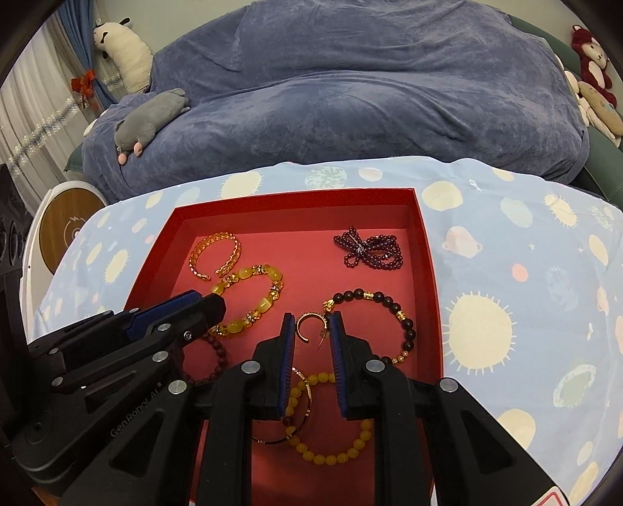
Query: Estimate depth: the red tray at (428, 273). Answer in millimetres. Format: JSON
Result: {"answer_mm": 138}
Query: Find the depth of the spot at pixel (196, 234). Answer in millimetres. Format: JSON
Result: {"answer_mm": 259}
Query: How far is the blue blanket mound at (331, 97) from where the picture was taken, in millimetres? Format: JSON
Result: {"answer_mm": 595}
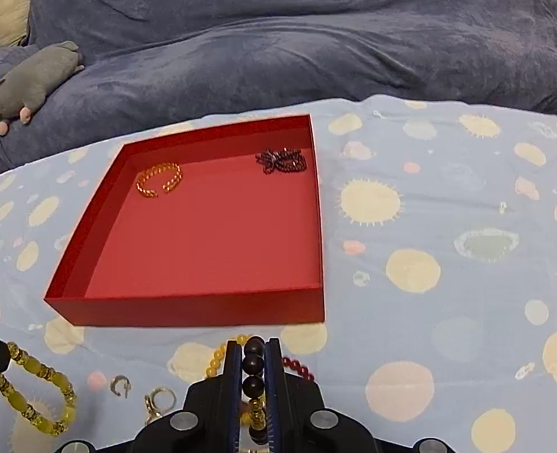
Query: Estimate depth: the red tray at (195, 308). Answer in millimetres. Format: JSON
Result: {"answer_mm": 249}
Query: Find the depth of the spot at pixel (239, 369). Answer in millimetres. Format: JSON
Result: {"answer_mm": 105}
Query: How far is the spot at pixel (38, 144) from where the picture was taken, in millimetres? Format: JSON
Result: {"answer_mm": 951}
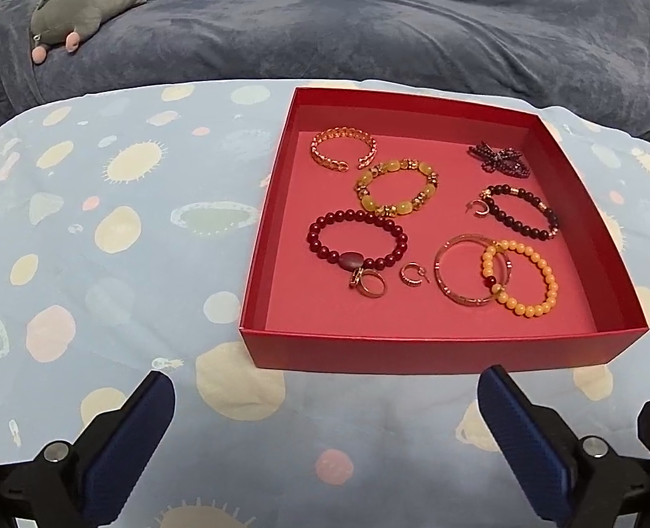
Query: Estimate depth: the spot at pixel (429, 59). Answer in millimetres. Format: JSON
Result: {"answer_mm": 736}
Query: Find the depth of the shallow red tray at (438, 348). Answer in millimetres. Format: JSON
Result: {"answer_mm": 173}
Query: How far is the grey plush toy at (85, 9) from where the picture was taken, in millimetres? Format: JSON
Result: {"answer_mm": 699}
